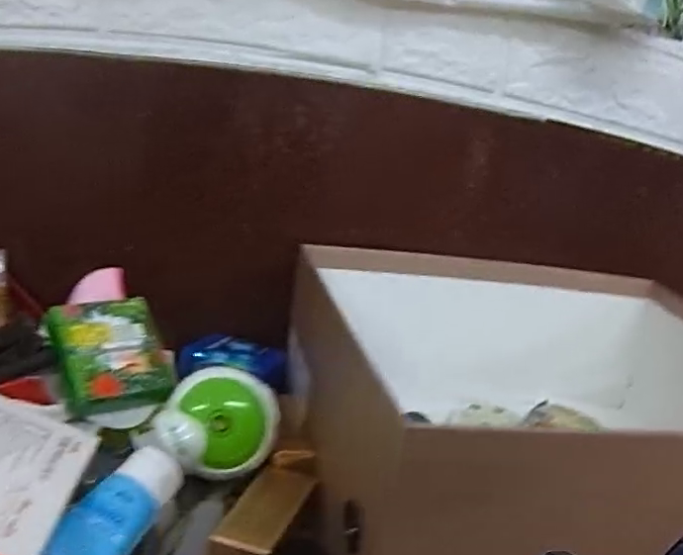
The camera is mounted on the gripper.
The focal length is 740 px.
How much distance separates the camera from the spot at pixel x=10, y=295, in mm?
That's 473 millimeters.
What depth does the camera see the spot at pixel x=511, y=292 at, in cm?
It's roughly 56 centimeters from the lens.
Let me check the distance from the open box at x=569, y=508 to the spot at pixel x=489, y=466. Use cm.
That's roughly 5 centimeters.
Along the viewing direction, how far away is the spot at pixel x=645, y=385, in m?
It's roughly 0.57 meters from the lens.
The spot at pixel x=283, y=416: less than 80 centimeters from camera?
yes
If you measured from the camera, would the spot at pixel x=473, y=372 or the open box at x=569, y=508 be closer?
The nearer one is the open box at x=569, y=508.
